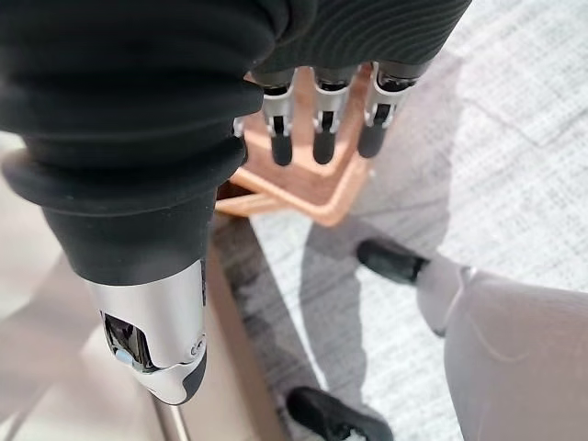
Q1. I want to know how far the point at (499,211) is from the camera. I need it in meters.
A1. Around 0.552 m.

Q2. State how much farther from the camera the point at (378,150) is than the point at (157,78). I need it in meters.
A2. Around 0.139 m.

Q3. distance camera the point at (130,41)
I need it in meters.
A3. Around 0.044 m.

Q4. Check whether the distance from the camera to the point at (550,233) is below 0.86 m. Answer yes or no.
A4. Yes.

Q5. distance from camera to the point at (507,261) (meters)?
A5. Around 0.535 m.

Q6. Camera distance of the point at (527,161) (meters)?
A6. Around 0.553 m.

Q7. Judging from the image, how far is the point at (378,150) from the point at (507,261) (meters)?
A7. Around 0.507 m.

Q8. What is the direct line distance between the point at (130,41) and the point at (550,233) (meters)?
A8. Around 0.702 m.

